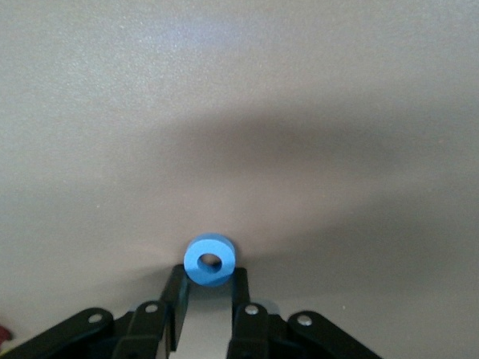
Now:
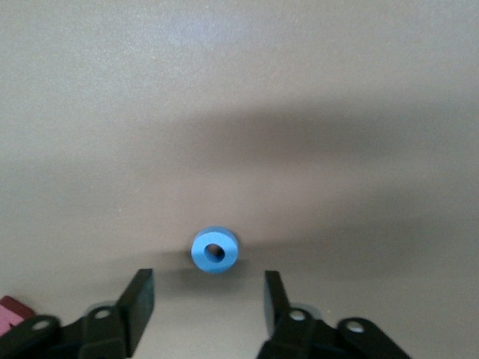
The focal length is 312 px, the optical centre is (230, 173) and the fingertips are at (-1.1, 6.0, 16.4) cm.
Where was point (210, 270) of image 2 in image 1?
[206, 282]
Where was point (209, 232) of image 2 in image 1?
[204, 239]
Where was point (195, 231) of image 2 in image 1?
[189, 240]
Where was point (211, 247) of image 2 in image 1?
[207, 257]
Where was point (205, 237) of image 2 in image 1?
[200, 245]
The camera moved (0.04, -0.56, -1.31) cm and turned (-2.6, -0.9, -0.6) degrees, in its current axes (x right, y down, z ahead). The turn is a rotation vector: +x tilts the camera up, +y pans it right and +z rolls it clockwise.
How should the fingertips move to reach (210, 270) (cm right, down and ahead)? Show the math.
In image 1: (206, 282)
Lens distortion: small
With the camera's turn undone = (206, 282) rotated by (2.6, 0.9, 0.6) degrees = (210, 266)
Disparity in y = 266 - 270 = -4 px, too small to triangulate
Depth: about 17.1 cm
Right of the camera = (x - centre x) * depth / focal length = (210 - 230) * 17.1 / 312 = -1.1 cm
Down from the camera = (y - centre y) * depth / focal length = (270 - 173) * 17.1 / 312 = 5.3 cm
Offset = (right, down, depth) - fingertips = (-1.1, 5.3, 17.1) - (-1.1, 6.0, 16.4) = (0.0, -0.7, 0.7) cm
Between the fingers? maybe
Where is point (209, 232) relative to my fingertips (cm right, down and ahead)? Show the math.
In image 1: (204, 239)
Lens distortion: small
With the camera's turn undone = (204, 239) rotated by (2.6, 0.9, 0.6) degrees = (209, 224)
Disparity in y = 224 - 232 = -8 px, too small to triangulate
Depth: about 16.7 cm
Right of the camera = (x - centre x) * depth / focal length = (209 - 230) * 16.7 / 312 = -1.1 cm
Down from the camera = (y - centre y) * depth / focal length = (232 - 173) * 16.7 / 312 = 3.2 cm
Offset = (right, down, depth) - fingertips = (-1.1, 3.2, 16.7) - (-1.1, 6.0, 16.4) = (0.0, -2.8, 0.3) cm
Between the fingers? no
